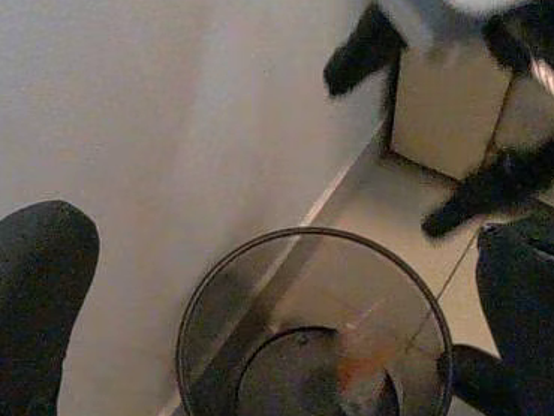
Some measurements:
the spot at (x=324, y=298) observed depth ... 78.7 cm
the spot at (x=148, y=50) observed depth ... 39.0 cm
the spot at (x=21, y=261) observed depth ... 7.5 cm
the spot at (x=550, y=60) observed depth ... 16.8 cm
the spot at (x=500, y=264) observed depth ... 9.8 cm
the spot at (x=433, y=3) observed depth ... 15.5 cm
